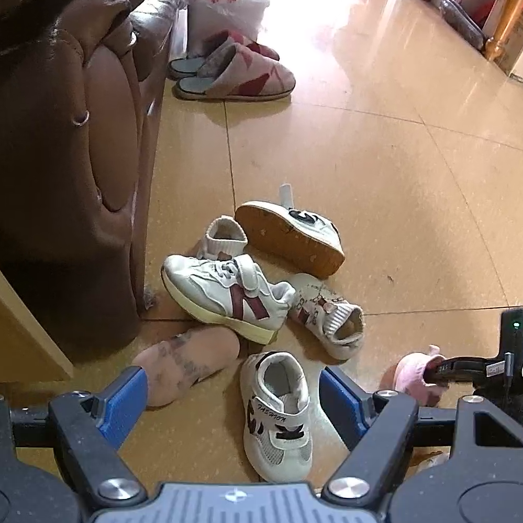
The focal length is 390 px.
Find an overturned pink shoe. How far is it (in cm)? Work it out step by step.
Position in the image: (186, 363)
Opposite edges: (176, 335), (197, 383)
Size in pixels = sqrt((197 - 176)^2 + (383 - 335)^2) = 52 px
True size: about 5.9 cm
Distance from the camera = focal length * true size / size in pixels = 390 * 5.9 / 52 = 44.2 cm
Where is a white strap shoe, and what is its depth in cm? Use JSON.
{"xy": [277, 415], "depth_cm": 37.5}
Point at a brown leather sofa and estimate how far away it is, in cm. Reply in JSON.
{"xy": [44, 103], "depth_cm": 15.1}
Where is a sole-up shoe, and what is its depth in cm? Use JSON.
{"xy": [290, 240], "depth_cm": 52.2}
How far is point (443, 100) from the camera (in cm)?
89.6
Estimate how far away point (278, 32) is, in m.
0.942
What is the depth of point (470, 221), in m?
0.663
